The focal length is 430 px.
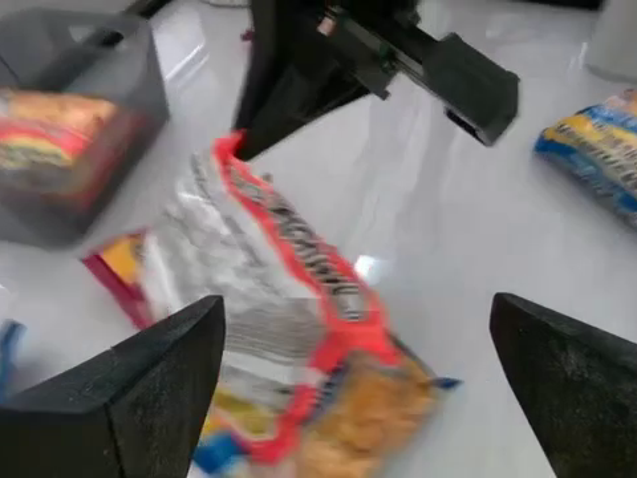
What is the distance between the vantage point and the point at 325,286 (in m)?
0.162

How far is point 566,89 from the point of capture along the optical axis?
1.393ft

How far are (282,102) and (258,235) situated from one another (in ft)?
0.215

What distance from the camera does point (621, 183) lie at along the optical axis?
306 mm

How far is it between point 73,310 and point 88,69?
0.298m

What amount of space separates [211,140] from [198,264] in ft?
0.775

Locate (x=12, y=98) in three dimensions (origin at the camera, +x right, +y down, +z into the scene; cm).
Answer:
(-26.0, -11.9, 36.4)

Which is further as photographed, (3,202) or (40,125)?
(40,125)

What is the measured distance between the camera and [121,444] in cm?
6.3

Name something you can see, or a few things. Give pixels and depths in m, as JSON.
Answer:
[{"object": "orange packet", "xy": [276, 287], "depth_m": 0.164}]

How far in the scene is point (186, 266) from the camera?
186 mm

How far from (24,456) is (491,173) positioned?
0.366 metres

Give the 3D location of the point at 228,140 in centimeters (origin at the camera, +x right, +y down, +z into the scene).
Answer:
(-4.4, -4.8, 21.0)

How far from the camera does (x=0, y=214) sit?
28.7 cm

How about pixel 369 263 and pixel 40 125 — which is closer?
pixel 369 263

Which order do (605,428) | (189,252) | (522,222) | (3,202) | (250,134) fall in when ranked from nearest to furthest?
(605,428) → (189,252) → (250,134) → (3,202) → (522,222)

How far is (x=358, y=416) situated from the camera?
0.212m

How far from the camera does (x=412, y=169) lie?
0.362 metres
